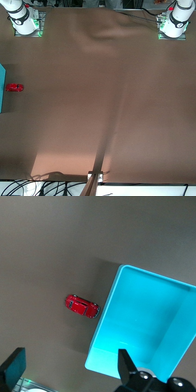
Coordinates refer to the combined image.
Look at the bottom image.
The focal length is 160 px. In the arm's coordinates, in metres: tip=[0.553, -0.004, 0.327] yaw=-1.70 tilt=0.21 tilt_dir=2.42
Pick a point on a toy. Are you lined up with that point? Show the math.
Toy: at (82, 306)
Going straight down, the gripper lands at: (91, 284)
Error right in the picture ~ -0.023 m
Error up in the picture ~ -0.062 m
Picture right, in the arm's axes = (cos(yaw), sin(yaw)) = (cos(-1.70), sin(-1.70)) = (-0.129, -0.992)
Picture up, in the arm's axes = (-sin(yaw), cos(yaw)) = (0.992, -0.129)
Move = error right * picture right + error up * picture up = -0.023 * (-0.129, -0.992) + (-0.062) * (0.992, -0.129) = (-0.059, 0.031) m
Goal = tip + move = (0.553, -0.004) + (-0.059, 0.031) = (0.494, 0.027) m
Length of the move = sqrt((-0.059)**2 + 0.031**2) = 0.067 m
Lined up (within 0.02 m)? 0.067 >= 0.02, so no
